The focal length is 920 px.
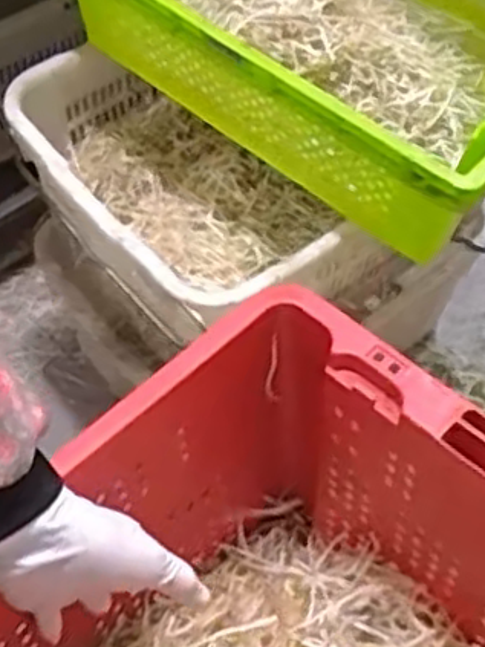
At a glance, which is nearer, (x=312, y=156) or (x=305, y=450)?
(x=305, y=450)

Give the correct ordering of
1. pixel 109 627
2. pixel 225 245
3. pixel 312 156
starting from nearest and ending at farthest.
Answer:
pixel 109 627 < pixel 312 156 < pixel 225 245

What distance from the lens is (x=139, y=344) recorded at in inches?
48.45

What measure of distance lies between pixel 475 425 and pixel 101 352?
77.7 cm

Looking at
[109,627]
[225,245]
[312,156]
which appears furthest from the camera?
[225,245]

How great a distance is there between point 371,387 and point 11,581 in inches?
9.15

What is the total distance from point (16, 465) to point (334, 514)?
324 millimetres

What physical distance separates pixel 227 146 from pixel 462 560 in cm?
75.6

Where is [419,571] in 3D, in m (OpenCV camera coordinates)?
(0.121, 0.167, 0.644)

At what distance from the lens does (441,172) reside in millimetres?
828

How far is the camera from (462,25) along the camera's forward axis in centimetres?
118.6

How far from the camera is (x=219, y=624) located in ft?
2.244

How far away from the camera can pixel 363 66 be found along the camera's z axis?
108.3 centimetres

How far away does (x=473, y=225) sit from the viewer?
1.386 meters

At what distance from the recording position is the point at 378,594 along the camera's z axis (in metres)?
0.668

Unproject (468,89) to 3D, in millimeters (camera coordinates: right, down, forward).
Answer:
(283, -293, 1121)

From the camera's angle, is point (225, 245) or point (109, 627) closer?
point (109, 627)

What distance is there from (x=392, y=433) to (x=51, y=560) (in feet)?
0.690

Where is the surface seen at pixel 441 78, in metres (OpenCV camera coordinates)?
(0.246, -0.303, 1.109)

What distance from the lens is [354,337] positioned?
22.55 inches

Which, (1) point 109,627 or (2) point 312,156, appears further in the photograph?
(2) point 312,156

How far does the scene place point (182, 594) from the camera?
531 millimetres

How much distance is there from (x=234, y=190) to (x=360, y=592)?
0.639 metres
